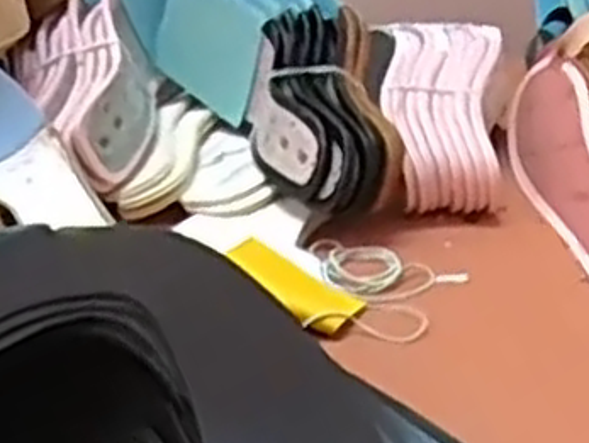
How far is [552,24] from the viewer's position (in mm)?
857

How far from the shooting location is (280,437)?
42.4 centimetres

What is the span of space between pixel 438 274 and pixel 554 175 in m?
0.113

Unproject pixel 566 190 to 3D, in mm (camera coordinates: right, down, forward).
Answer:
(164, -18, 685)

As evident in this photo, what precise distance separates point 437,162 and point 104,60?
0.758 ft

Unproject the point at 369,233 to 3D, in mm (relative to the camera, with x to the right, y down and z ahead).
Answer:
(46, 7, 708)

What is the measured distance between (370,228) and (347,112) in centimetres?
7.3

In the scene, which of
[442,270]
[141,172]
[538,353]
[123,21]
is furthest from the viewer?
[123,21]

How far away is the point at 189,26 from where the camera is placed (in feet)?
2.670

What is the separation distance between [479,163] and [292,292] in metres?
0.152

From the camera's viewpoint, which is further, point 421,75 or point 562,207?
point 421,75

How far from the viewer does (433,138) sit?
0.700 meters

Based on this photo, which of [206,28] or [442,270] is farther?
[206,28]

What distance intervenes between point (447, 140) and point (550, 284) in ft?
0.392

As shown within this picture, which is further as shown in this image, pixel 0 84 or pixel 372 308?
pixel 0 84

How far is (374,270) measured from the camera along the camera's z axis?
654mm

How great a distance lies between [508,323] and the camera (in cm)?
60.7

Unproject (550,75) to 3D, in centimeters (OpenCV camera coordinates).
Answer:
(17.2, -9.8, 77.0)

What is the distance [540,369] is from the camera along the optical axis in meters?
0.590

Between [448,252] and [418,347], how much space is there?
0.096m

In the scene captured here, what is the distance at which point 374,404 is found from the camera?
1.472 ft

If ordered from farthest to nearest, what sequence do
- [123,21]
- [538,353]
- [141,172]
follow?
[123,21], [141,172], [538,353]

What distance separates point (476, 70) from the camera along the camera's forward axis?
0.757 metres
